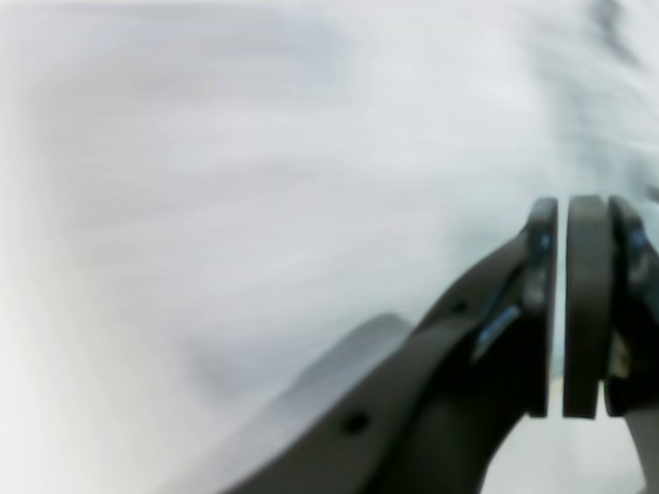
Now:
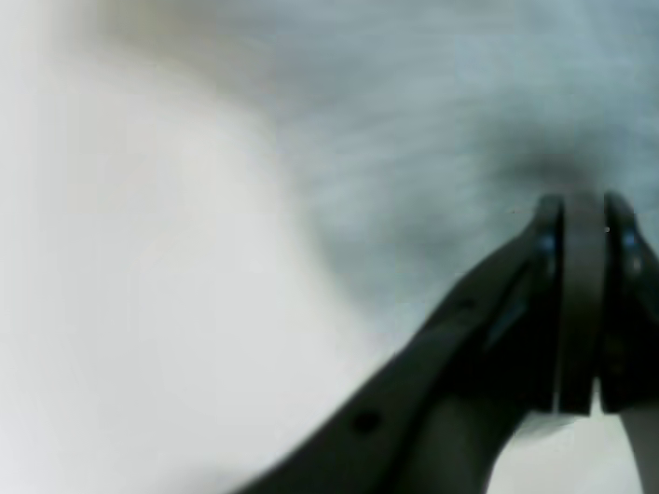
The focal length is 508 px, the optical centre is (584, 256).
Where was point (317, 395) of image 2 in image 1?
[358, 356]
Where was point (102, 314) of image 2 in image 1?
[199, 239]
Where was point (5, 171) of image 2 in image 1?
[156, 96]
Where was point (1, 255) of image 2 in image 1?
[129, 165]
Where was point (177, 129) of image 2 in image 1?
[306, 103]
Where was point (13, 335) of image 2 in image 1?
[117, 237]
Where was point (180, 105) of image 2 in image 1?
[314, 86]
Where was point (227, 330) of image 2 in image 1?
[299, 280]
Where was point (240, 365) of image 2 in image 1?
[301, 314]
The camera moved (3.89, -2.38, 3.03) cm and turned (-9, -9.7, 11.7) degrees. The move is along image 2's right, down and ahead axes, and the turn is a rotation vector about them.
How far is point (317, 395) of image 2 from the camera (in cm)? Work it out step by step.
In image 1: (358, 356)
Lens distortion: small
Corrected for the turn = (358, 356) rotated by (9, 9.7, -11.7) degrees = (473, 304)
Shift in x = 473 - 317 = 156 px
Pixels from centre = 473 - 584 = -111 px
Depth = (focal length · move right - pixels from centre · move ahead) / shift = (508 · 3.89 - (-111) · 3.03) / 156 = (1976.12 - (-336.33)) / 156 = 2312.45 / 156 = 14.8 cm
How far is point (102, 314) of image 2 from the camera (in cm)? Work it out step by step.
In image 1: (199, 239)
Lens distortion: too large to triangulate
Depth ≈ 12.9 cm
